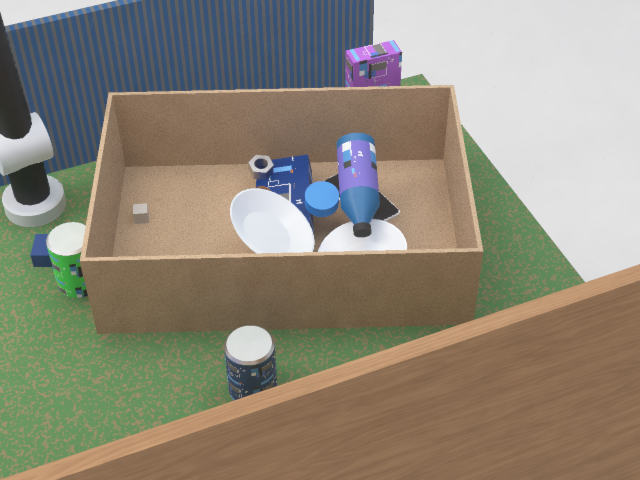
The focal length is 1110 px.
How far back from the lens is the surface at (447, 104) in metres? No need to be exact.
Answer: 2.0 m
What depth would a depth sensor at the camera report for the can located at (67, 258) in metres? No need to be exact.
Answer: 1.7 m
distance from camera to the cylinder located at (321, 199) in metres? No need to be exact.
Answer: 1.9 m
